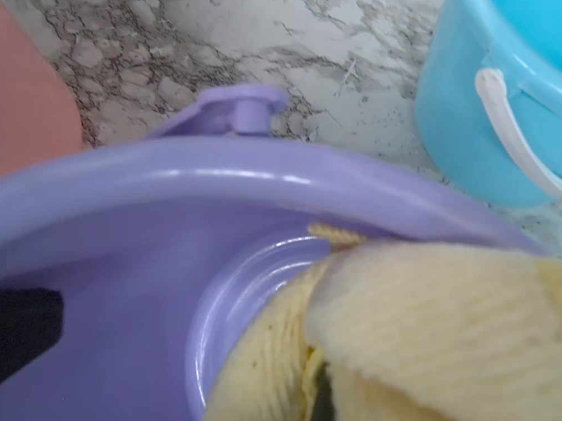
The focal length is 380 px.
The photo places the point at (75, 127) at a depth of thirty-one centimetres.
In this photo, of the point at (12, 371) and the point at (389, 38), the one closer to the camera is the point at (12, 371).
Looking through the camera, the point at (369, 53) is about thirty-seven centimetres away.
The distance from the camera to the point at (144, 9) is forty centimetres.
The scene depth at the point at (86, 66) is thirty-eight centimetres.
